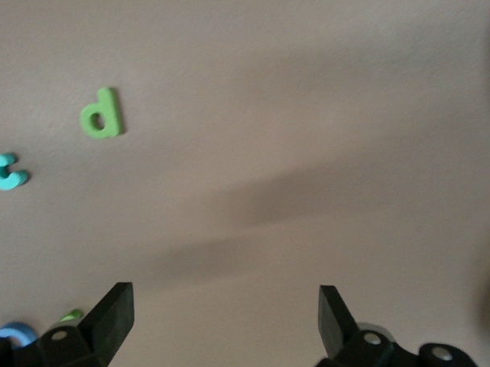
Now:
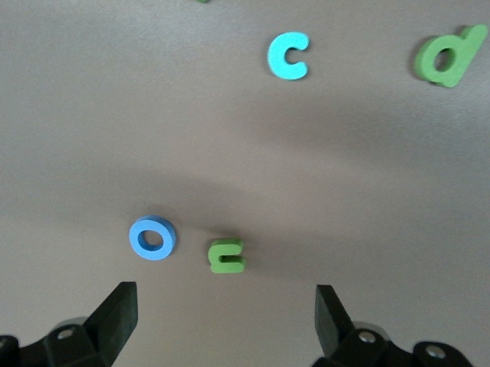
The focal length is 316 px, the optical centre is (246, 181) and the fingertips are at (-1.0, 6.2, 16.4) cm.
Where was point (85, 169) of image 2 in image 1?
out of view
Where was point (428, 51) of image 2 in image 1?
[83, 121]
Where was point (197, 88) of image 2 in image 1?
out of view
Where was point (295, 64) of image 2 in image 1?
[9, 177]
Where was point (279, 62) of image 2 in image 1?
out of view
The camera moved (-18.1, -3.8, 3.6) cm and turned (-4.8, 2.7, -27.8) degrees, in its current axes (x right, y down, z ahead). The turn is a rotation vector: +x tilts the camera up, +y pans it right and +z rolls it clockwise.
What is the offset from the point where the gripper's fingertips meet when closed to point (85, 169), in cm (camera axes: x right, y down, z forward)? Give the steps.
In image 1: out of view, so can't triangulate
Depth by eye ≈ 21.6 cm
Right of the camera = (x − centre x) × depth / focal length = (85 − 246) × 21.6 / 316 = -11.0 cm
Down from the camera = (y − centre y) × depth / focal length = (169 − 181) × 21.6 / 316 = -0.8 cm
From the fingertips = (right, down, depth) − fingertips = (-11.0, -0.8, 21.6) − (-1.0, 6.2, 16.4) = (-10.0, -7.0, 5.2) cm
Between the fingers? no
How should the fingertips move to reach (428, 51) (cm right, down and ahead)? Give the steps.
In image 1: (83, 121)
Lens distortion: small
Without the rotation = (83, 121) rotated by (4.8, -2.7, 27.8) degrees = (115, 15)
Shift in x = 115 − 428 = -313 px
Pixels from centre = 115 − 246 = -131 px
Depth = (focal length × move right − pixels from centre × move ahead) / shift = (316 × (-18.1) − (-131) × 3.6) / (-313) = (-5719.6 − (-471.6)) / (-313) = -5248 / (-313) = 16.8 cm
Right of the camera ≈ 9.8 cm
Down from the camera ≈ -7.0 cm
From the fingertips = (right, down, depth) − fingertips = (9.8, -7.0, 16.8) − (-1.0, 6.2, 16.4) = (10.8, -13.2, 0.4) cm
Between the fingers? no
